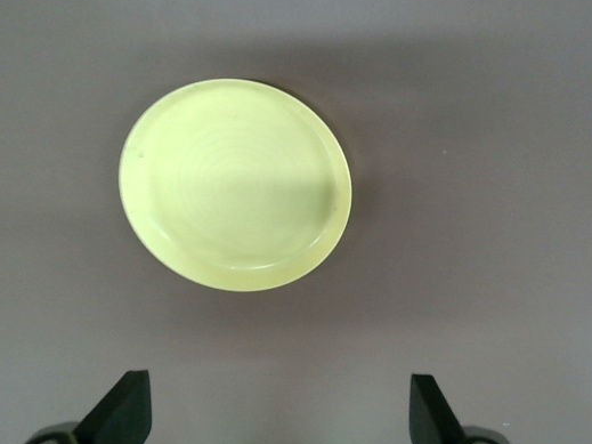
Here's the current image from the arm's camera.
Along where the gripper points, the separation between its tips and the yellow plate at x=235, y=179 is 0.211 meters.
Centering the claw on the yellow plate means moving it 0.051 meters to the left and 0.071 meters up.
